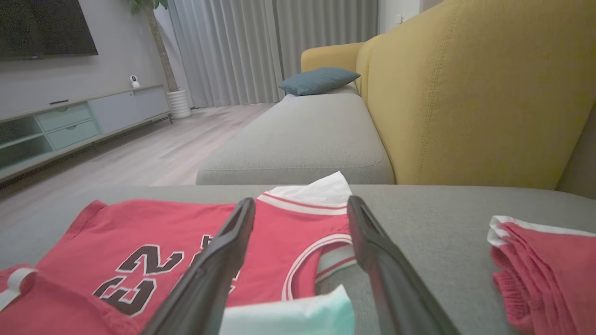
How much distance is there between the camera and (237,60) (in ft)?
11.52

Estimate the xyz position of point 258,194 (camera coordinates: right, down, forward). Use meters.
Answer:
(-0.071, 0.015, 0.402)

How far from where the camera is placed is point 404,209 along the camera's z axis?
0.32 meters

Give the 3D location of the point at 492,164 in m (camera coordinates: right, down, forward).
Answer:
(0.379, -0.043, 0.438)

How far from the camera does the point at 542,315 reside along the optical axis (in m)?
0.14

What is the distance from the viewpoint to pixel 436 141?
1.480 feet

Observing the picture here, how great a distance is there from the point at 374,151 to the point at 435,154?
0.582 ft

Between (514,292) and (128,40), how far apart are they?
3.80m

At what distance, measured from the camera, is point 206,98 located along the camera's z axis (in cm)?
389.1

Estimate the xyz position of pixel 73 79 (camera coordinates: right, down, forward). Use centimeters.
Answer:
(-215.1, -102.5, 209.2)

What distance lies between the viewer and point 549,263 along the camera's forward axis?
157mm

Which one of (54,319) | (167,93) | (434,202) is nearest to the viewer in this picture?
(54,319)

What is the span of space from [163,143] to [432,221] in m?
2.47

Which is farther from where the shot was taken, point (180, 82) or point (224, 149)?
point (180, 82)

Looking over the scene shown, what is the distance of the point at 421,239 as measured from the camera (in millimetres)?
265

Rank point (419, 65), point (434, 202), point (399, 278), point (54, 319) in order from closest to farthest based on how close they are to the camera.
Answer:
point (399, 278) < point (54, 319) < point (434, 202) < point (419, 65)

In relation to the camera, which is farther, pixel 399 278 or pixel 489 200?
pixel 489 200

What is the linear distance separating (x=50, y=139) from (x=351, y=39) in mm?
3435

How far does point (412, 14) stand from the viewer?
1526mm

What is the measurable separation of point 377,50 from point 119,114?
2.48 meters

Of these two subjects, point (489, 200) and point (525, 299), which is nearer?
point (525, 299)

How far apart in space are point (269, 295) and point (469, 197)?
33.1 centimetres

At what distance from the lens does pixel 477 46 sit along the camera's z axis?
36.2 cm
